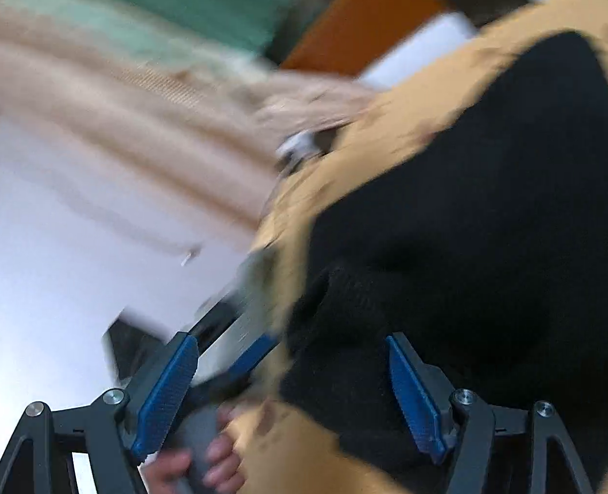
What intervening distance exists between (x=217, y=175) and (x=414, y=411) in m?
0.816

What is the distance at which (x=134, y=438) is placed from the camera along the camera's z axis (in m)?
0.056

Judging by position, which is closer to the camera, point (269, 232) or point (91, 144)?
point (269, 232)

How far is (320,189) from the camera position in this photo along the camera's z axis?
20.21 inches

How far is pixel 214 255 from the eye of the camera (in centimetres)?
116.9

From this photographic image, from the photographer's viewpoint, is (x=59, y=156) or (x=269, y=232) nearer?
(x=269, y=232)

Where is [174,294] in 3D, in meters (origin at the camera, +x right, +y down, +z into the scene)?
(-0.507, 0.187, 1.091)

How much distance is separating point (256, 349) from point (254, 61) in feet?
1.593

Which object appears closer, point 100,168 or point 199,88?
point 199,88

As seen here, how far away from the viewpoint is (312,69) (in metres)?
0.465

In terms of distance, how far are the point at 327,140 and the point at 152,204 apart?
2.811 feet

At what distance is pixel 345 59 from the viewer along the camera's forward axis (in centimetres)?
42.2

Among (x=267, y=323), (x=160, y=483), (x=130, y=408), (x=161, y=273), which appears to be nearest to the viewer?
(x=130, y=408)

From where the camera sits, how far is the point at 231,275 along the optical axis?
119.1 cm

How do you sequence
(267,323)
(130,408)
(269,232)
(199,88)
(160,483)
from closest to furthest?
(130,408) < (160,483) < (267,323) < (199,88) < (269,232)

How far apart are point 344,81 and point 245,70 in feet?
0.597

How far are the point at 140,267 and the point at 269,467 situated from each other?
3.306 ft

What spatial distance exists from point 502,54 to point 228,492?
0.510 metres

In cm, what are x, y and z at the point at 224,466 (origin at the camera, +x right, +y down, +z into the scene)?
(-6.3, 18.0, 19.2)

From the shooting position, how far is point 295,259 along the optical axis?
0.458 m

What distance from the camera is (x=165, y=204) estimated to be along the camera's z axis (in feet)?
3.075

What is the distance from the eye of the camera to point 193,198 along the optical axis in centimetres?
95.3

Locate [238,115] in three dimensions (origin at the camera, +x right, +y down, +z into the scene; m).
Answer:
(-0.118, -0.243, 0.508)
